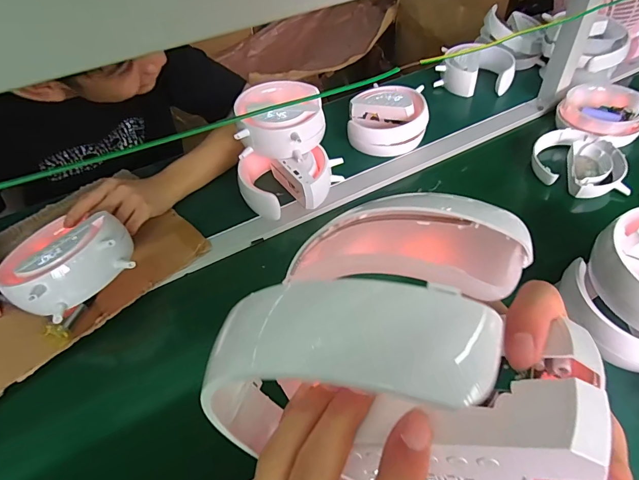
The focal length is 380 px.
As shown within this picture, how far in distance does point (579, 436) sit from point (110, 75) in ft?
1.924

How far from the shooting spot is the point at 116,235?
522 mm

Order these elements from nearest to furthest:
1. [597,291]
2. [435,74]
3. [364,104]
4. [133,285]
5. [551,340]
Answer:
[551,340]
[597,291]
[133,285]
[364,104]
[435,74]

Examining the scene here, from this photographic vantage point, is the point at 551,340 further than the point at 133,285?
No

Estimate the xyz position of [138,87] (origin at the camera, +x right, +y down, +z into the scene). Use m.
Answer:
(-0.253, -0.215, 0.567)

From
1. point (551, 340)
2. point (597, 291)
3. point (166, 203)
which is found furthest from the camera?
point (166, 203)

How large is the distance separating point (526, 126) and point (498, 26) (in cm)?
25.7

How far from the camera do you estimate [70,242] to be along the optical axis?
50.8 centimetres

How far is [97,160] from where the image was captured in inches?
29.80

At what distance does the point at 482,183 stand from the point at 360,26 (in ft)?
3.394

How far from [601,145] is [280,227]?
0.576 m

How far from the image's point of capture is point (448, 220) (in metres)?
0.147

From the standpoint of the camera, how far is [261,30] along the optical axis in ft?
5.173

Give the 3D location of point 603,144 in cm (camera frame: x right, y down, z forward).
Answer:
(50.0, -16.8, 64.0)

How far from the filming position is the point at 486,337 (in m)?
0.096

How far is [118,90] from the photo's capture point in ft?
1.773

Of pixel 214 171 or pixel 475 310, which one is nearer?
pixel 475 310

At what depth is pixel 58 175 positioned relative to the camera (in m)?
0.744

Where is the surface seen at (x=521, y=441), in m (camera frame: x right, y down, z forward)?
(0.076, 0.075, 0.137)

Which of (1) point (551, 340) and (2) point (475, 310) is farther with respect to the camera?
(1) point (551, 340)

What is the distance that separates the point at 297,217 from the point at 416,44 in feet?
3.105

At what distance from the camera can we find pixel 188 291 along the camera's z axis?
71.0 centimetres

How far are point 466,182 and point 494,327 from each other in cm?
65.2
